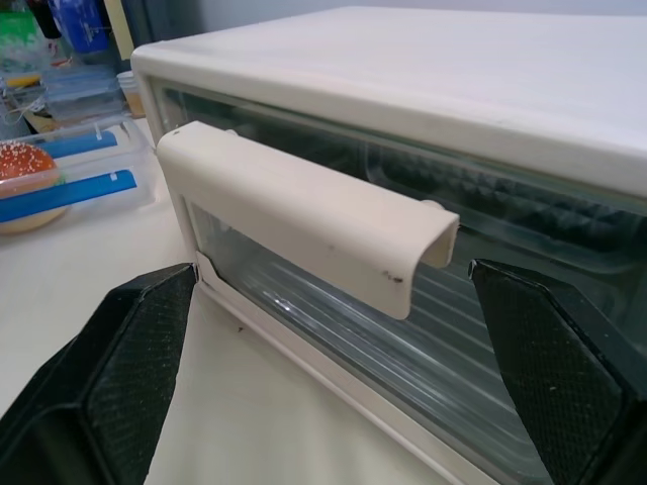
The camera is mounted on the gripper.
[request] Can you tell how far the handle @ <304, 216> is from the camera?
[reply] 4.7 inches
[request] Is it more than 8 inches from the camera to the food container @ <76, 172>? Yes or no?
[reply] yes
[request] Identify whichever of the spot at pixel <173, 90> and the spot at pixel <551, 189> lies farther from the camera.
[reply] the spot at pixel <173, 90>
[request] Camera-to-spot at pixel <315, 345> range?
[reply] 8.9 inches
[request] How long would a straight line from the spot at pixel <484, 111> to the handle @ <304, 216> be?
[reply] 2.3 inches
